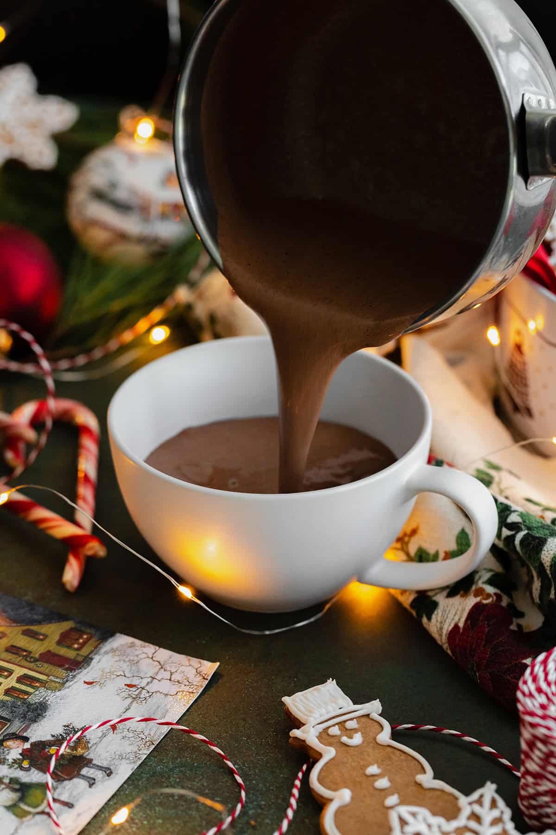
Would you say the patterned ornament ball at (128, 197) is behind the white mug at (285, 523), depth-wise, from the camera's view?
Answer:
Yes
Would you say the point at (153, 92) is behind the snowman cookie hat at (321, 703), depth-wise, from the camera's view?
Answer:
Yes
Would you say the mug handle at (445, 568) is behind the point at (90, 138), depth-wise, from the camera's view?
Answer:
No
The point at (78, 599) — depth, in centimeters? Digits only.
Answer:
49.6
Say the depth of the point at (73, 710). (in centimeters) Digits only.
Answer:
44.0
